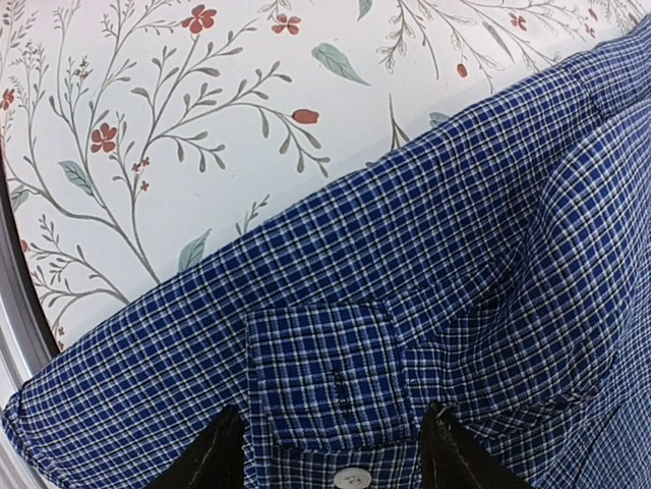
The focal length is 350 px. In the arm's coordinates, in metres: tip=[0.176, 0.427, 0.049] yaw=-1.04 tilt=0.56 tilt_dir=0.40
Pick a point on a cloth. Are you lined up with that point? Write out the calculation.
Cloth: pixel (466, 274)
Going straight down, the gripper lands at: (330, 412)
Offset right in the image: about 0.060 m
Offset up in the image: about 0.043 m
Image right, in the arm's axes = (cos(yaw), sin(yaw)) = (cos(-1.04), sin(-1.04)) = (0.506, -0.862)
Image up, in the arm's axes = (-sin(yaw), cos(yaw)) = (0.862, 0.506)
Move = offset right * image right + offset up * image up = 0.060 * (0.506, -0.862) + 0.043 * (0.862, 0.506) = (0.067, -0.030) m
Target = tip + move = (0.176, 0.427) + (0.067, -0.030) = (0.243, 0.397) m
Length of the move = sqrt(0.067^2 + (-0.030)^2) = 0.073 m
Lined up (within 0.02 m)? 0.073 >= 0.02, so no
